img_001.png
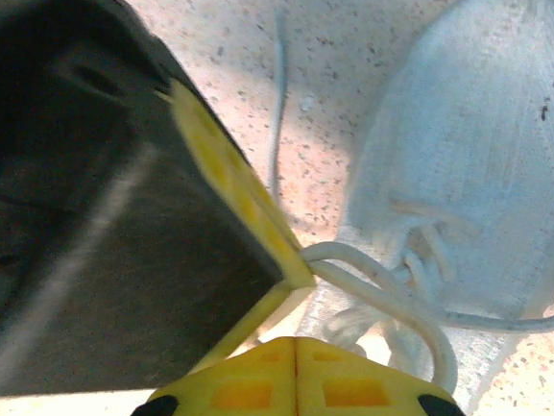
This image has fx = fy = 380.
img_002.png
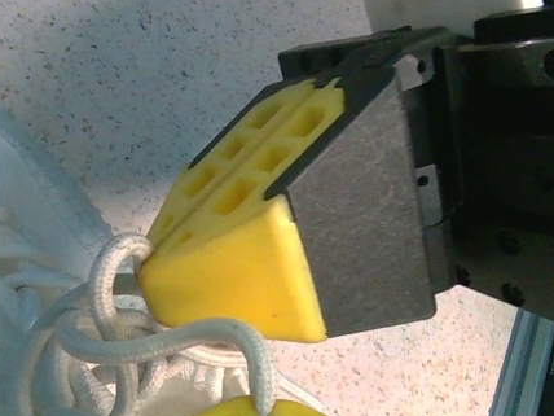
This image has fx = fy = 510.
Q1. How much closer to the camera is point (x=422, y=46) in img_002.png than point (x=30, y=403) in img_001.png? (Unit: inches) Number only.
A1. 5.8

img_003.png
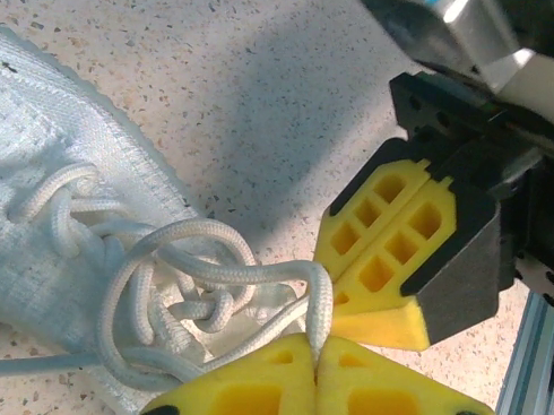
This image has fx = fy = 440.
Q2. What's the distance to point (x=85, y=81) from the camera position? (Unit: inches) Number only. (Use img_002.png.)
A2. 9.0

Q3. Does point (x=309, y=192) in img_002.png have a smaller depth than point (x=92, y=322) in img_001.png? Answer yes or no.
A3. No

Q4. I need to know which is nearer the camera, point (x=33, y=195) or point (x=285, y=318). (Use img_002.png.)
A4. point (x=285, y=318)

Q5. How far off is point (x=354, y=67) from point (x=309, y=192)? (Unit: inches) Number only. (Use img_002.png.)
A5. 1.4

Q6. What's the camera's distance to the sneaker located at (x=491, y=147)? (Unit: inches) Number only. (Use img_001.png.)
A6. 5.4

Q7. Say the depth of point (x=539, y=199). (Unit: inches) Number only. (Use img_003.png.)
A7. 5.3

